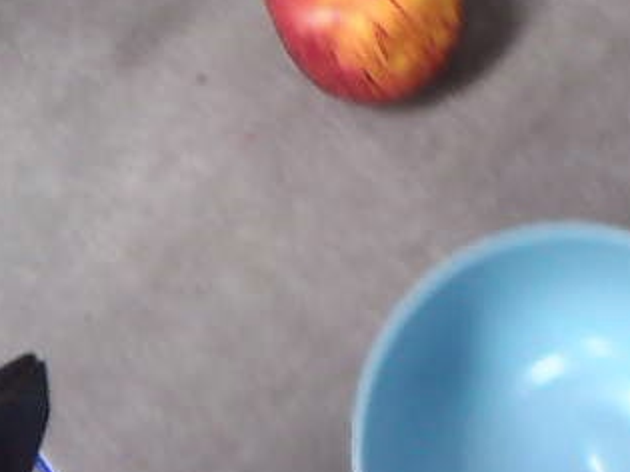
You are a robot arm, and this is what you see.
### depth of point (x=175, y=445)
35 cm.

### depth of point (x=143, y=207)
39 cm.

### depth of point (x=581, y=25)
35 cm.

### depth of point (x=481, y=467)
29 cm.

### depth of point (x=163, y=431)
35 cm.

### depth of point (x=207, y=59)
41 cm.

